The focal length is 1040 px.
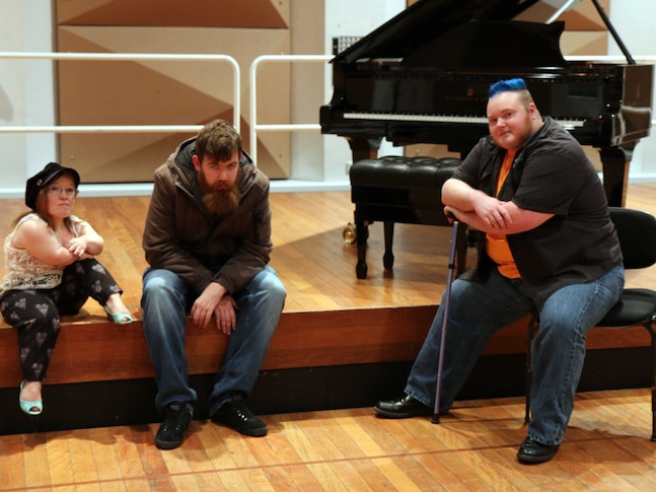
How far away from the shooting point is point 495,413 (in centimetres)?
397

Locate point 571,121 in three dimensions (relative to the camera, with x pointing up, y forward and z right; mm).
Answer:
(568, 4725, 1107)

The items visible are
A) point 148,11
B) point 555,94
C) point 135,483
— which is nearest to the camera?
point 135,483

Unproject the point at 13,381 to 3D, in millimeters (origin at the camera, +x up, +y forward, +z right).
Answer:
(-476, 3658, -1102)

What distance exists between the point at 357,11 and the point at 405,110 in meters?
2.87

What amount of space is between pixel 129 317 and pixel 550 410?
4.93 ft

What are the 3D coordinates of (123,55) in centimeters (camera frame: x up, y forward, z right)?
(120, 657, -129)

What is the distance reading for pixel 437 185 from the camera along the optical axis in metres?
4.57

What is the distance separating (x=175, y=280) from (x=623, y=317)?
1.57m

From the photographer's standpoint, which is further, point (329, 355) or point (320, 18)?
point (320, 18)

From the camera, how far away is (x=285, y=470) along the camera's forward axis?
3.40 m

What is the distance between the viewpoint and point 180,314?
3708mm

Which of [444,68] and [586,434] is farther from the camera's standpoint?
[444,68]

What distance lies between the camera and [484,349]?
4.10 metres

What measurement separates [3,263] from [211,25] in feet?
11.2

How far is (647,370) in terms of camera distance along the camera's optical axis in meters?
4.31

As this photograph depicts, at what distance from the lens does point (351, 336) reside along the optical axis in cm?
400

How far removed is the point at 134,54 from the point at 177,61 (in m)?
0.43

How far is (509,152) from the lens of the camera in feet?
12.0

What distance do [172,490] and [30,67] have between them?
4.95 m

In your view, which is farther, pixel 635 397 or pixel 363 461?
pixel 635 397

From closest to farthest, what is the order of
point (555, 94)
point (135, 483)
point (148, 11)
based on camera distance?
point (135, 483)
point (555, 94)
point (148, 11)

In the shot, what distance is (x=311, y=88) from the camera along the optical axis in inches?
312
